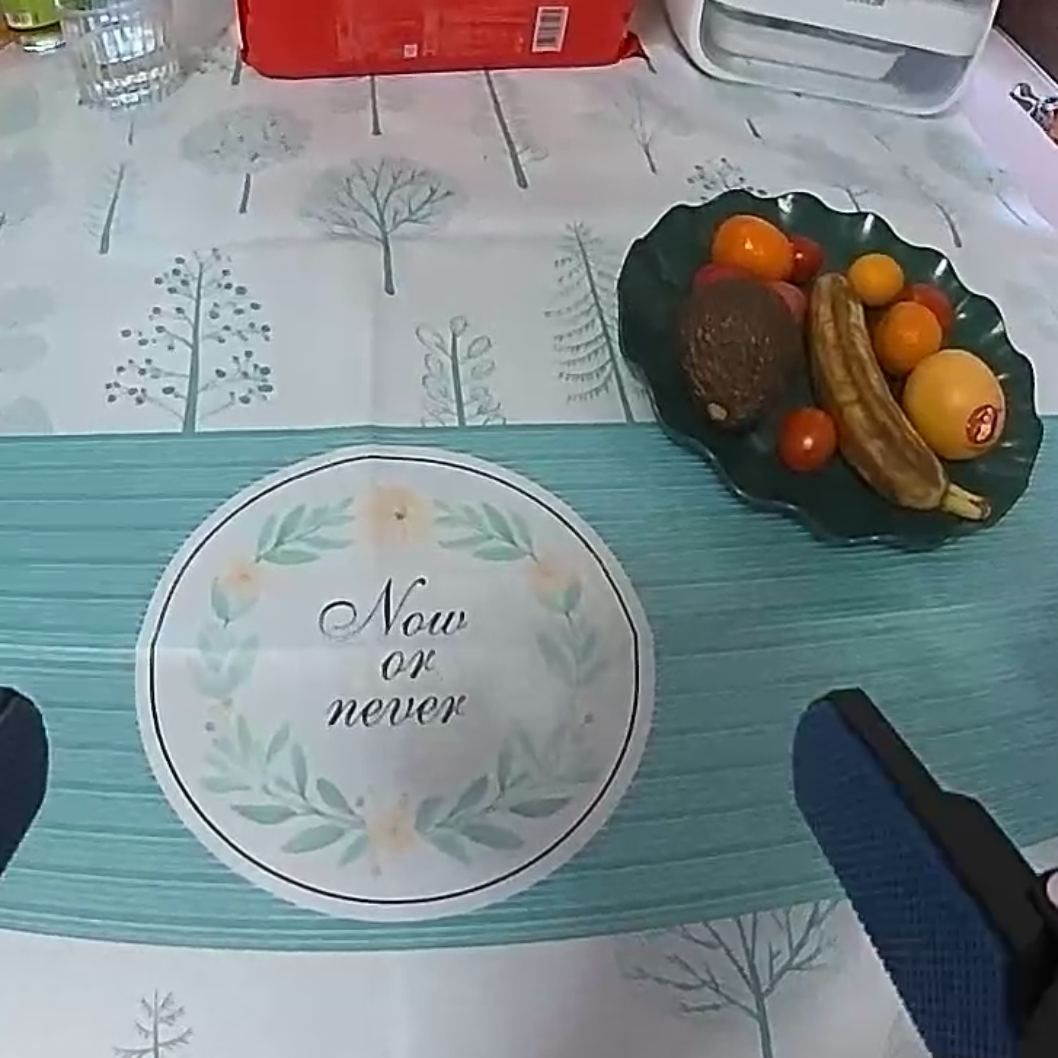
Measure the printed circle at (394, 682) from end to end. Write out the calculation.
True size ~ 20.5 cm
Opposite edges: (137, 682), (652, 682)
Apparent size = 652 - 137 = 515 px
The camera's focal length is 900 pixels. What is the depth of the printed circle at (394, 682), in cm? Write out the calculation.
Depth = focal length * true size / apparent size = 900 * 20.5 / 515 = 35.8 cm
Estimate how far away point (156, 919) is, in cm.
27.9
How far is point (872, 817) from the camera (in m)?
0.086
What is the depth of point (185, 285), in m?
0.473
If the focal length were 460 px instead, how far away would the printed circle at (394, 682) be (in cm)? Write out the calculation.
Depth = focal length * true size / apparent size = 460 * 20.5 / 515 = 18.3 cm
